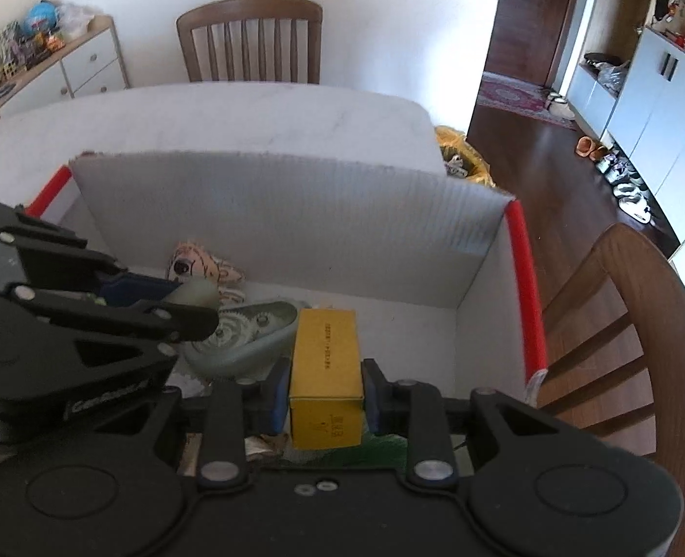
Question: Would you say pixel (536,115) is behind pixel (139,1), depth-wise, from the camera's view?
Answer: Yep

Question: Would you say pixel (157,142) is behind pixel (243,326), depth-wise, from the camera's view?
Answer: Yep

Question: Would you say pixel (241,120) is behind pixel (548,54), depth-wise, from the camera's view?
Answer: Nope

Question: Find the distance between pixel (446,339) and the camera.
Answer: 23.7 centimeters

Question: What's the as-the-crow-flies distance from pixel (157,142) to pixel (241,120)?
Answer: 10.7 centimeters

